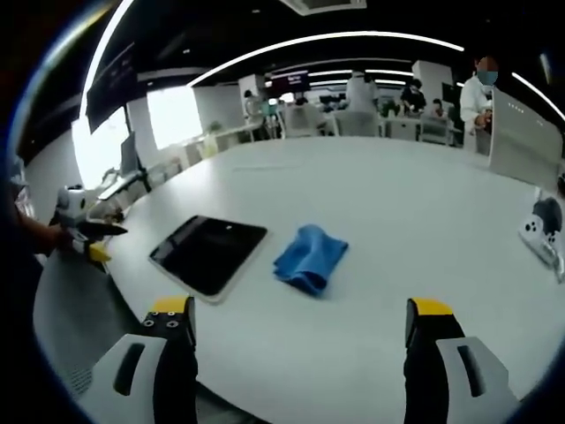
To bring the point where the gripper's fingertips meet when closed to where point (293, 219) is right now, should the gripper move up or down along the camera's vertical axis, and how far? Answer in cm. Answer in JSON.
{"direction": "up", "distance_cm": 4.9}

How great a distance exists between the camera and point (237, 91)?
5.22m

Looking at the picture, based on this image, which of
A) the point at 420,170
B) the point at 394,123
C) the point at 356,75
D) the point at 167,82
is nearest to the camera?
the point at 420,170

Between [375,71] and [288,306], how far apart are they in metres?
6.92

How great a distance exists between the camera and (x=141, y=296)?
0.21 m

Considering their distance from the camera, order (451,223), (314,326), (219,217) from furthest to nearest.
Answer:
(219,217)
(451,223)
(314,326)

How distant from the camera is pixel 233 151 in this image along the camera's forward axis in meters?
1.09

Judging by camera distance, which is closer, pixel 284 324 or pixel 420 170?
pixel 284 324

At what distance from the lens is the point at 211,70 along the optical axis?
3.54 metres

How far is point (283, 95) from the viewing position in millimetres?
2746

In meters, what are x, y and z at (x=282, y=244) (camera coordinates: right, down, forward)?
(-0.017, 0.044, 0.292)

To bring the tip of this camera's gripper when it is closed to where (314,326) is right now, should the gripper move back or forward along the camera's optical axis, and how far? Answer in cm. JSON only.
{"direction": "forward", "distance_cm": 4.3}

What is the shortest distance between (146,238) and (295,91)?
9.681ft

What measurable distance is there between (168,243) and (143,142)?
16.150 feet

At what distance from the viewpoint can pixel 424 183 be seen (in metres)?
0.41

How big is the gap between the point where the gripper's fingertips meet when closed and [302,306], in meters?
0.08

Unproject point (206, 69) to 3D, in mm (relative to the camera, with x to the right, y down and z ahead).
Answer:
(-2391, -4063, 3534)

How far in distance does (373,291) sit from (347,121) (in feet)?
5.98

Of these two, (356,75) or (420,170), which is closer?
(420,170)

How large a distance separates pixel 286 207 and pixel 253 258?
150 mm

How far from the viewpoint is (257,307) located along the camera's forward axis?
0.20 metres

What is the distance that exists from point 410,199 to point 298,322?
1.124 ft

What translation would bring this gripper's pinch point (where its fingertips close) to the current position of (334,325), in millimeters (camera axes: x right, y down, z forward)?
(32, 59, 41)

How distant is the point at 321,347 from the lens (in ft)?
0.49

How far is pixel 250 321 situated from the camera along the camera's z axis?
185 mm

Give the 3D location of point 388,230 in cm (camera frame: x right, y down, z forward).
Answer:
(15.9, 2.4, 27.9)

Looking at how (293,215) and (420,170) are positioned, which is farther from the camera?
(420,170)
